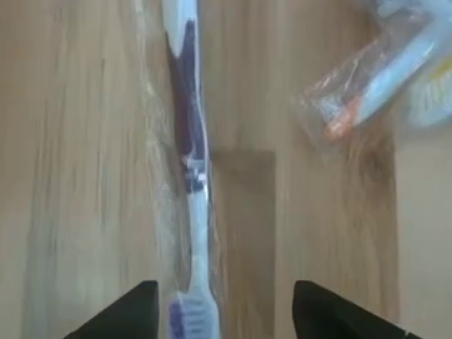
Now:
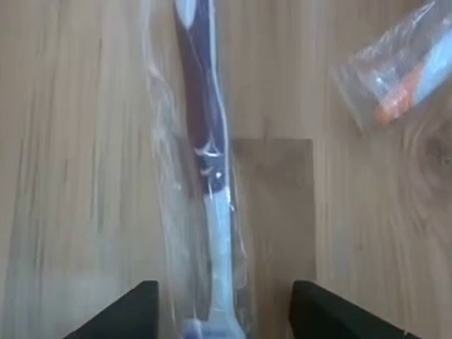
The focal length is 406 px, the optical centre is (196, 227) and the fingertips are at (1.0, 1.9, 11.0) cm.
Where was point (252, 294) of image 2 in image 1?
[223, 273]
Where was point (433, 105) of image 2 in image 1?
[371, 126]
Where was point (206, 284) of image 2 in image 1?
[187, 264]
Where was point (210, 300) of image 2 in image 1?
[190, 277]
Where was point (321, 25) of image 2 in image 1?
[284, 60]
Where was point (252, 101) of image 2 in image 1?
[228, 119]
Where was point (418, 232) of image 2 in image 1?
[356, 225]
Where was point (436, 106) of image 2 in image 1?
[373, 127]
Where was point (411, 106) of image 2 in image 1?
[352, 127]
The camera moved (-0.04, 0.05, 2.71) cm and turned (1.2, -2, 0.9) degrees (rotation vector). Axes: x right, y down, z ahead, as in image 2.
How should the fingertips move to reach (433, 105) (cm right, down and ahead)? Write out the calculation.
Match in image 1: (371, 126)
Lens distortion: small
With the camera's turn undone = (371, 126) rotated by (-1.2, 2, -0.9) degrees = (386, 131)
Disparity in x = 386 - 433 = -47 px
Pixels from centre = 386 - 196 = 190 px
Depth = (focal length * move right - pixels from centre * move ahead) / disparity = (406 * (-0.04) - 190 * 2.71) / (-47) = (-16.24 - 514.9) / (-47) = -531.14 / (-47) = 11.3 cm
Right of the camera = (x - centre x) * depth / focal length = (433 - 196) * 11.3 / 406 = 6.6 cm
Down from the camera = (y - centre y) * depth / focal length = (105 - 227) * 11.3 / 406 = -3.4 cm
Offset = (right, down, depth) - fingertips = (6.6, -3.4, 11.3) - (1.0, 1.9, 11.0) = (5.6, -5.3, 0.3) cm
Between the fingers? no
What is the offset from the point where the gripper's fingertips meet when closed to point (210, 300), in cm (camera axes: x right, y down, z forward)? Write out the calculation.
Match in image 1: (190, 277)
Lens distortion: small
With the camera's turn undone = (190, 277) rotated by (-1.2, 2, -0.9) degrees = (205, 286)
Disparity in y = 286 - 300 = -14 px
Pixels from centre = 286 - 227 = 59 px
Depth = (focal length * move down - pixels from centre * move ahead) / disparity = (406 * 0.05 - 59 * 2.71) / (-14) = (20.3 - 159.89) / (-14) = -139.59 / (-14) = 10.0 cm
Right of the camera = (x - centre x) * depth / focal length = (210 - 196) * 10.0 / 406 = 0.3 cm
Down from the camera = (y - centre y) * depth / focal length = (300 - 227) * 10.0 / 406 = 1.8 cm
Offset = (right, down, depth) - fingertips = (0.3, 1.8, 10.0) - (1.0, 1.9, 11.0) = (-0.7, -0.1, -1.0) cm
Between the fingers? yes
